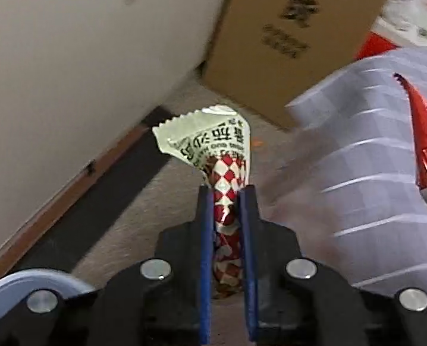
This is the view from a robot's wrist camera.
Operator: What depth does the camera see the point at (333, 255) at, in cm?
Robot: Somewhere near 21.3 cm.
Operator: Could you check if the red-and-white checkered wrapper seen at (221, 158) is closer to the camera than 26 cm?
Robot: yes
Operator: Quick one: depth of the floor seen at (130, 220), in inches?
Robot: The camera is 36.8 in from the floor seen at (130, 220).
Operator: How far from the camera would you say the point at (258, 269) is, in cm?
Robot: I'd estimate 8.7 cm.
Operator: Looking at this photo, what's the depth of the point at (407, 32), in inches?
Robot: 51.3 in from the camera.
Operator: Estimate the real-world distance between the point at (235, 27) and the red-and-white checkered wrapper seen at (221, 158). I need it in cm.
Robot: They're about 110.1 cm apart.
